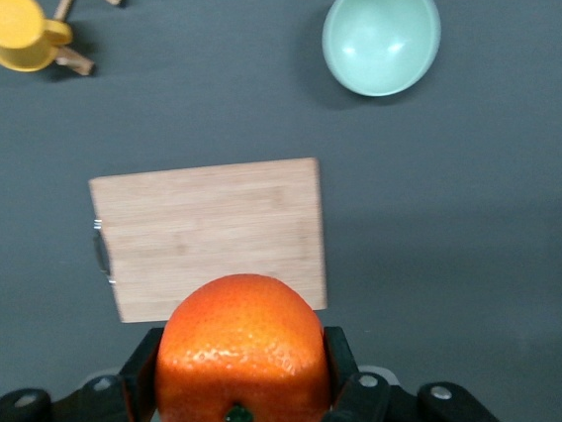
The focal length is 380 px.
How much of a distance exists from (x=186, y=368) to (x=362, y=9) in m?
0.494

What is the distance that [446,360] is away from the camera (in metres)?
0.647

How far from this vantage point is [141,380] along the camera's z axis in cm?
12.5

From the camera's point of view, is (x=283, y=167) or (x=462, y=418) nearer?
(x=462, y=418)

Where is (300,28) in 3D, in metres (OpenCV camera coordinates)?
(0.026, -0.245, 0.515)

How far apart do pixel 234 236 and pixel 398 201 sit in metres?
0.249

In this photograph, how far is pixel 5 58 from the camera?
44.6cm

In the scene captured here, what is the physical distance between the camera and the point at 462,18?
513 millimetres

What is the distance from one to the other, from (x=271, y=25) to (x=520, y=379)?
2.291 ft

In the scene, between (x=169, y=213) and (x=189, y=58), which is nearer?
(x=189, y=58)

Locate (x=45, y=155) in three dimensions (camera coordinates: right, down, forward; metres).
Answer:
(-0.351, -0.083, 0.557)

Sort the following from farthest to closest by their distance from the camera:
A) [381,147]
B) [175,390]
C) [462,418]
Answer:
[381,147] > [175,390] > [462,418]

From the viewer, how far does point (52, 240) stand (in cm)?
59.2

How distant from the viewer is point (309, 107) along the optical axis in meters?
0.541

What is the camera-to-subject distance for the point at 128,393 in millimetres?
115

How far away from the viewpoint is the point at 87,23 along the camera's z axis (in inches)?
20.13

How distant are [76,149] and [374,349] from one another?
1.857 feet
